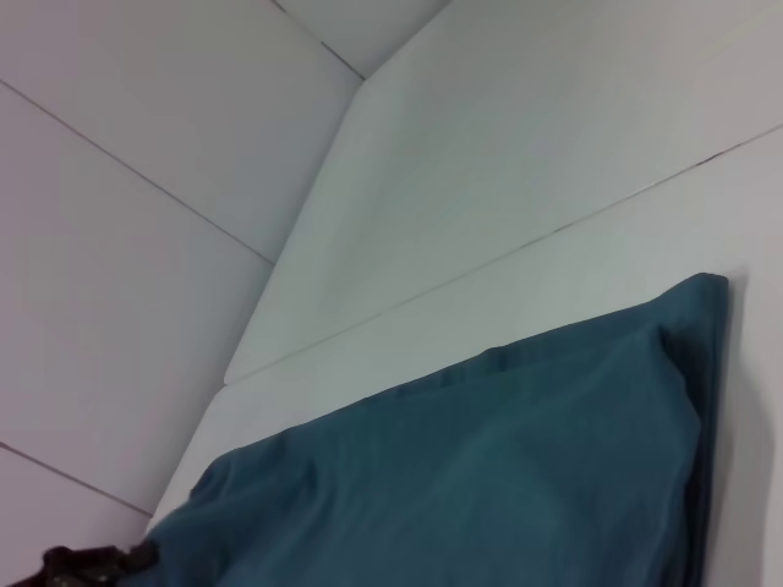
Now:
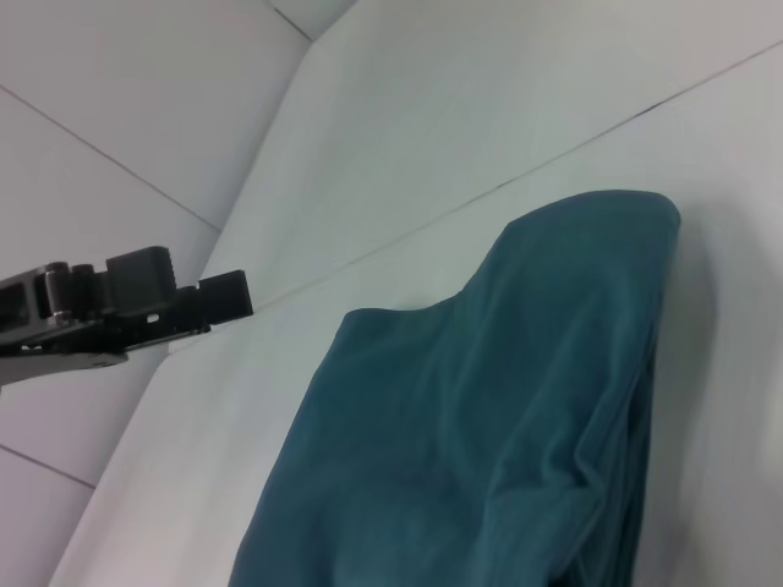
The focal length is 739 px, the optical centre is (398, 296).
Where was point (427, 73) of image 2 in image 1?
[481, 115]
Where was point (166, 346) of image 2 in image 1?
[222, 377]
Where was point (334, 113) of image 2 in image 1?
[387, 151]
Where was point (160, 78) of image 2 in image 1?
[220, 117]
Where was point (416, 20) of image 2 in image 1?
[469, 61]
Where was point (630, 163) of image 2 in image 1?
[693, 212]
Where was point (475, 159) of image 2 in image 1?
[532, 202]
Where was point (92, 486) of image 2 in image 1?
[148, 512]
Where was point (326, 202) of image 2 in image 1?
[380, 239]
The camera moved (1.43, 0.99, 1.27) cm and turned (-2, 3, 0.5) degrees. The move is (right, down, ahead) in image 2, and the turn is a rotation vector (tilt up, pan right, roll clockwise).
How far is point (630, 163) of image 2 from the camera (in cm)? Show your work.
Same point in image 1: (693, 212)
Lens distortion: small
With the camera's turn undone = (693, 212) rotated by (2, -3, -0.5) degrees = (649, 185)
Disparity in y = 185 - 163 = 22 px
Pixels from centre = 185 - 296 = -111 px
Depth = (focal length * move down - pixels from centre * move ahead) / disparity = (739 * 0.99 - (-111) * 1.27) / 22 = (731.61 - (-140.97)) / 22 = 872.58 / 22 = 39.7 cm
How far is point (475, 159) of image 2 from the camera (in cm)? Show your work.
Same point in image 1: (532, 202)
Lens distortion: small
With the camera's turn undone = (532, 202) rotated by (2, -3, -0.5) degrees = (492, 176)
Disparity in x = 492 - 475 = 17 px
Pixels from centre = 492 - 398 = 94 px
Depth = (focal length * move right - pixels from centre * move ahead) / disparity = (739 * 1.43 - 94 * 1.27) / 17 = (1056.77 - 119.38) / 17 = 937.39 / 17 = 55.1 cm
